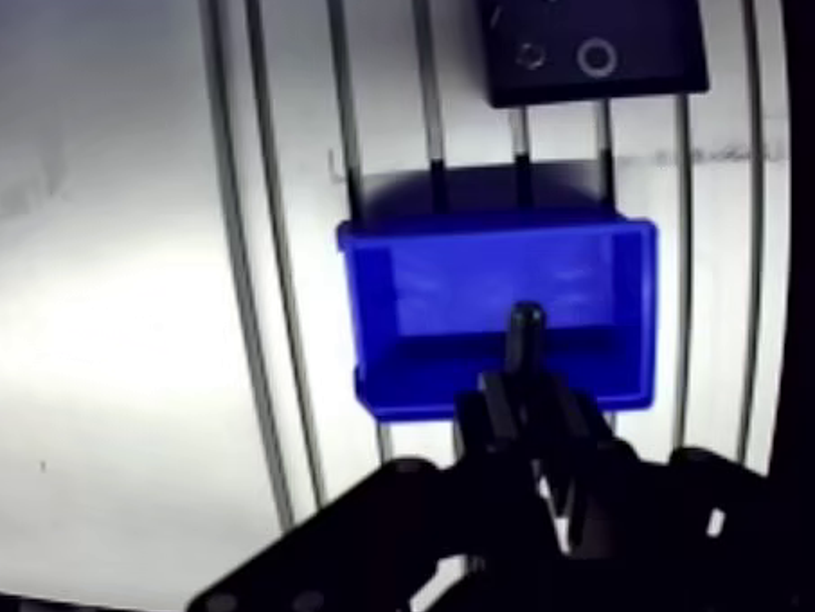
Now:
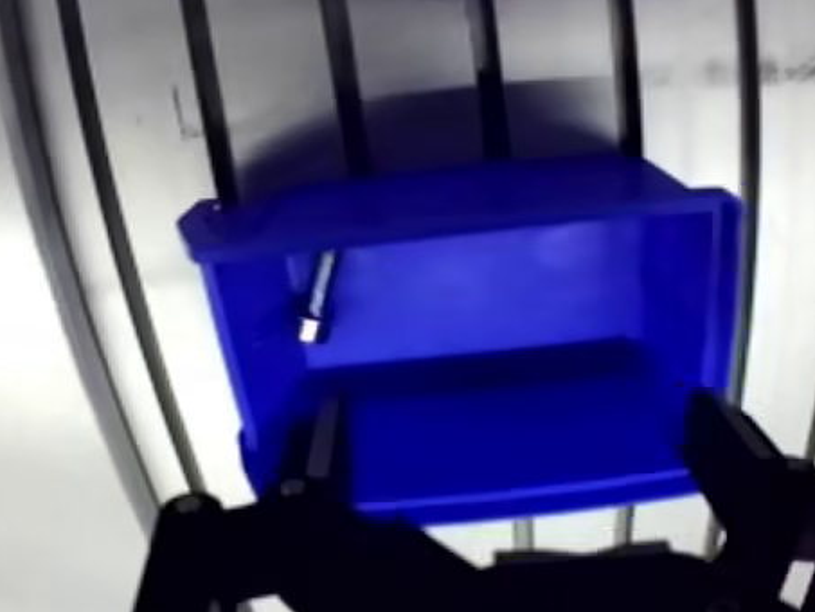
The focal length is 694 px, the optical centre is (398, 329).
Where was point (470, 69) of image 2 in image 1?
[511, 152]
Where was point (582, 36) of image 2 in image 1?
[579, 134]
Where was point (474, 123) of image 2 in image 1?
[512, 187]
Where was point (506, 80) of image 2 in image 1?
[533, 160]
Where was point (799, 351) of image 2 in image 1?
[727, 345]
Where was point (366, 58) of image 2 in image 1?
[449, 142]
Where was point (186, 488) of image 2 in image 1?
[299, 425]
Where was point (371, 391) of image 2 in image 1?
[439, 352]
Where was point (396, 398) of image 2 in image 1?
[455, 356]
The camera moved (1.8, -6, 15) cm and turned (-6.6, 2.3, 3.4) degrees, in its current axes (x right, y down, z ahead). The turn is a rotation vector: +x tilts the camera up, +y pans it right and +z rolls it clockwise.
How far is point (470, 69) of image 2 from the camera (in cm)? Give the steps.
Match in image 1: (511, 152)
Lens distortion: too large to triangulate
Depth by eye ≈ 22.7 cm
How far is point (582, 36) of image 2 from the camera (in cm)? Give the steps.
Match in image 1: (579, 134)
Lens distortion: too large to triangulate
Depth by eye ≈ 21.9 cm
